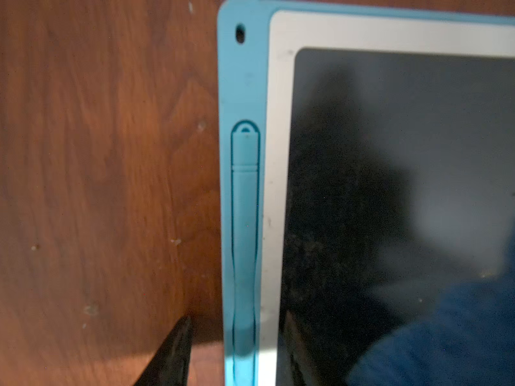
> Along the direction of approach, how far does the stylus at [244, 233] lie ahead of the tips? Answer in cm. Return JSON.
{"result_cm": 0.7}
> How much should the claw move across and up or down to aim at the stylus at [244, 233]? Answer in cm. Return JSON. Count right and up as positive.
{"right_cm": 0.2, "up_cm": 3.9}
